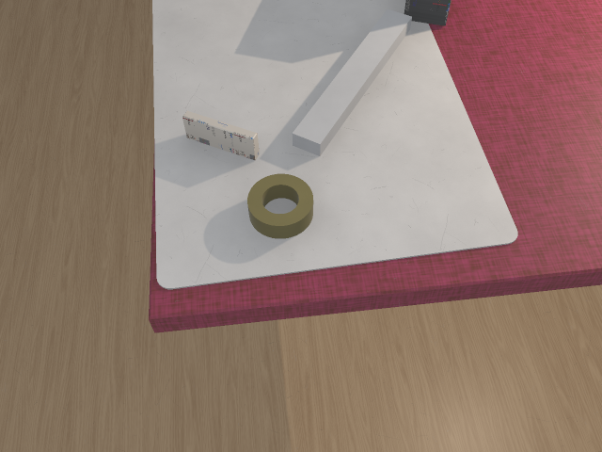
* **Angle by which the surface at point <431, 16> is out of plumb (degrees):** 0
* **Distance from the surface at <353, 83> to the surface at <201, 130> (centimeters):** 16.0
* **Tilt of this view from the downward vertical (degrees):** 36
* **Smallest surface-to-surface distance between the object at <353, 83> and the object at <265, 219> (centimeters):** 4.6
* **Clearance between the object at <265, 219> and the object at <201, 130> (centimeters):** 3.7
